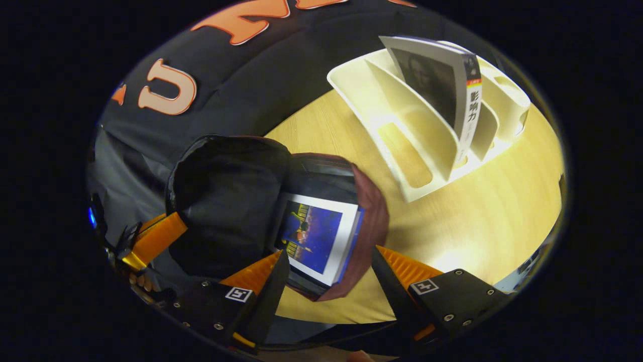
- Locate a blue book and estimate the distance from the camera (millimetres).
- column 316, row 239, 275 millimeters
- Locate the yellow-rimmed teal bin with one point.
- I can't find the yellow-rimmed teal bin in this picture.
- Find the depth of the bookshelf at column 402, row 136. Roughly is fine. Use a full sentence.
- Looking through the camera, the bookshelf at column 402, row 136 is about 293 millimeters away.
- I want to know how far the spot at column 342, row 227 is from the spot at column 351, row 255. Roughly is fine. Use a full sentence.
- Measured point to point, the spot at column 342, row 227 and the spot at column 351, row 255 are 54 millimeters apart.
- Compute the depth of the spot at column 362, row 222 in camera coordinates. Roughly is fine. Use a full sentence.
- The camera sees the spot at column 362, row 222 at a depth of 243 millimeters.
